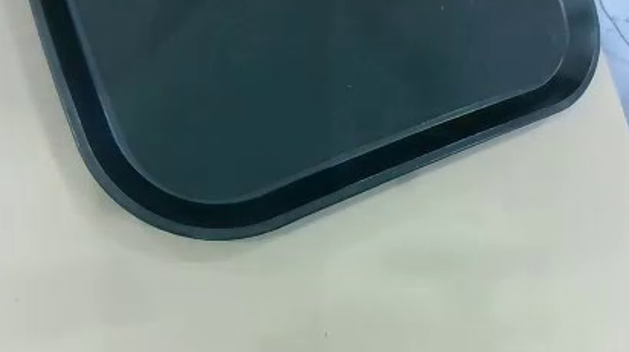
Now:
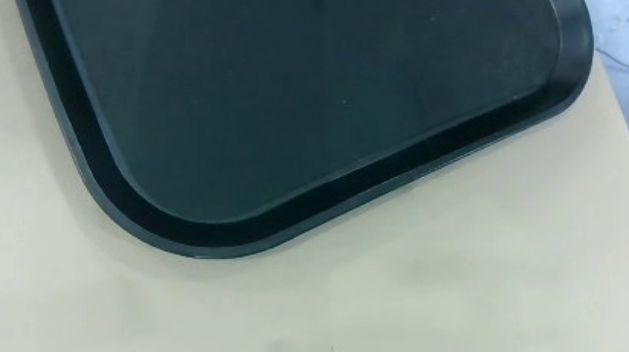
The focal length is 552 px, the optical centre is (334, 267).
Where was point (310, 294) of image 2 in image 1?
[307, 280]
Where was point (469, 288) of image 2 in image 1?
[466, 280]
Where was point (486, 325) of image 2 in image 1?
[481, 318]
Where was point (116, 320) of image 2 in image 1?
[110, 300]
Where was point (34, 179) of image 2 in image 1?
[31, 152]
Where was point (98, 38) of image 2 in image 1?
[102, 12]
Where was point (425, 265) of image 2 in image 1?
[423, 255]
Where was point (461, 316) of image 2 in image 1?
[457, 308]
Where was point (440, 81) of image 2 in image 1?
[446, 71]
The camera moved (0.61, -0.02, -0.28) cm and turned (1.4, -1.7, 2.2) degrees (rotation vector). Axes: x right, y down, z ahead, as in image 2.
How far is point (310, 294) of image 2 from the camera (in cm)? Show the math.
Same point in image 1: (307, 280)
Lens distortion: small
Without the rotation = (307, 280) rotated by (-1.4, 1.7, -2.2) degrees = (324, 294)
Shift in x = 324 - 310 = 14 px
Pixels from centre = 324 - 334 = -10 px
Depth = (focal length * move right - pixels from centre * move ahead) / shift = (552 * 0.61 - (-10) * (-0.28)) / 14 = (336.72 - 2.8) / 14 = 333.92 / 14 = 23.9 cm
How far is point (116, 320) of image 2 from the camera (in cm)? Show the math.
Same point in image 1: (110, 300)
Lens distortion: too large to triangulate
Estimated depth ≈ 21.9 cm
